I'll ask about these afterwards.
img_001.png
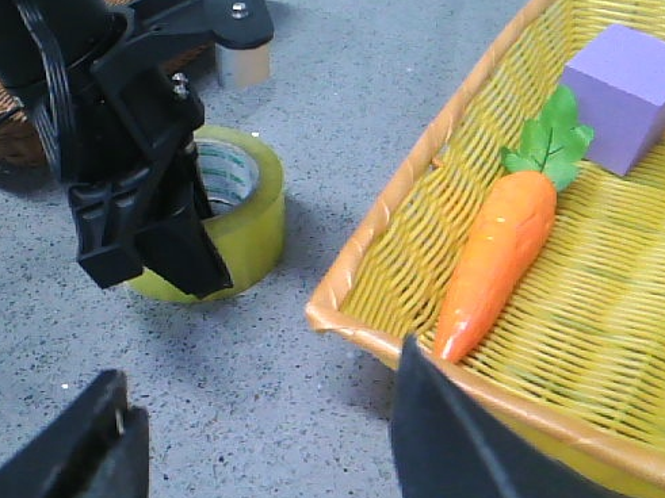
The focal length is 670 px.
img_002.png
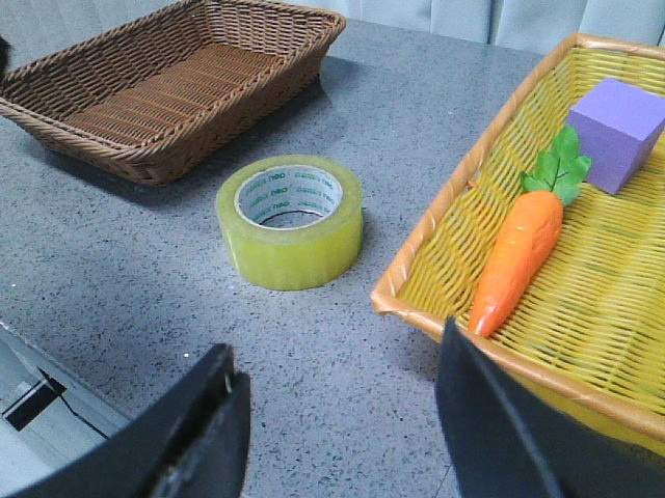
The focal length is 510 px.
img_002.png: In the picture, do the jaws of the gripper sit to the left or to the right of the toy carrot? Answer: Left
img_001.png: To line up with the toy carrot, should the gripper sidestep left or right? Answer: Right
